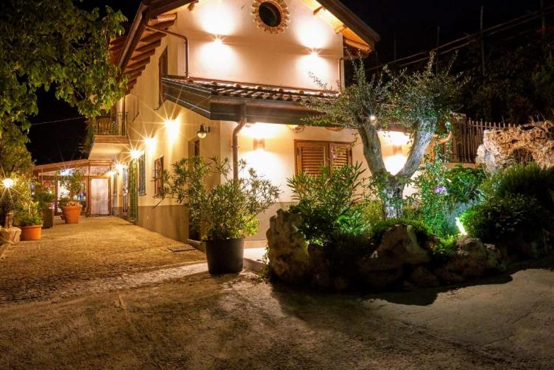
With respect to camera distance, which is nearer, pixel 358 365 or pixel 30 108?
pixel 358 365

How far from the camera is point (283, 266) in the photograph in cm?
658

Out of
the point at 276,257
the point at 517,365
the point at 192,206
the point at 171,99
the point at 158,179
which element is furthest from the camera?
the point at 158,179

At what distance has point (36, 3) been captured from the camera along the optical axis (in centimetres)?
519

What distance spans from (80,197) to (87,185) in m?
1.46

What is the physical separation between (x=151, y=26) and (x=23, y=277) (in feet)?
24.2

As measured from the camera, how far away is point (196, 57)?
12.1 metres

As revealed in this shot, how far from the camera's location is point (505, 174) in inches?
307

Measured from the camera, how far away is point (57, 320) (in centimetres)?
503

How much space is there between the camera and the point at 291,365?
3.68 m

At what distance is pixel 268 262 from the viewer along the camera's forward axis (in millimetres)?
7059

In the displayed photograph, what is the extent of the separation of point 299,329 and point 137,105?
15.5 meters

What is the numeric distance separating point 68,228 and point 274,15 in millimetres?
12142

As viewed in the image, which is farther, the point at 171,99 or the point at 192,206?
the point at 171,99

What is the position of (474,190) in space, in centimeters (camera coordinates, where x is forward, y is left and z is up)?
(764, -332, -8)

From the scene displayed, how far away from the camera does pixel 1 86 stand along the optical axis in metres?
5.40

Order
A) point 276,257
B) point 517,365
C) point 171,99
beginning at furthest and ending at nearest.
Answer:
point 171,99
point 276,257
point 517,365

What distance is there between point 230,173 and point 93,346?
19.8ft

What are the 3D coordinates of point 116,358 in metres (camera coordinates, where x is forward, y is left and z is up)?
(3.89, 1.46, -1.57)

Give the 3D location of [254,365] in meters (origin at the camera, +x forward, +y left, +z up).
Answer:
(3.70, 0.19, -1.50)

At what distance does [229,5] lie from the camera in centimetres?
1254

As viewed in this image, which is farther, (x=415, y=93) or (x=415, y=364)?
(x=415, y=93)

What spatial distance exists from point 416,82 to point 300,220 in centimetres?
338
